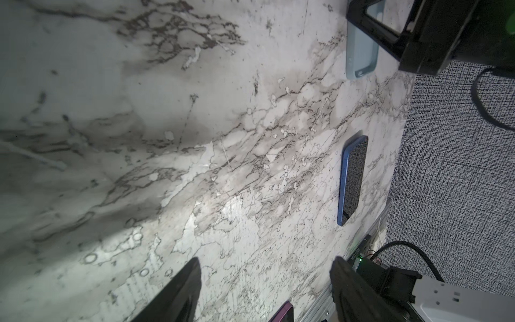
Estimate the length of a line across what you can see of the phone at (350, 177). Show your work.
Actual size ≈ 14.6 cm
Edge pixels: (343, 224), (356, 138)
Size in pixels = √((356 - 343)² + (224 - 138)²) = 87 px
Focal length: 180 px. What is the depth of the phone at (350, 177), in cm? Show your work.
Distance from the camera = focal length · actual size / size in pixels = 180 · 14.6 / 87 = 30.2 cm
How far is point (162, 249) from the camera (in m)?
0.12
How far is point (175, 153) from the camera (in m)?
0.11
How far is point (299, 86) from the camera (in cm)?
16.8
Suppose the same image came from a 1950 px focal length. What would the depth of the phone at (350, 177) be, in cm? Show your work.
Distance from the camera = focal length · actual size / size in pixels = 1950 · 14.6 / 87 = 327.2 cm
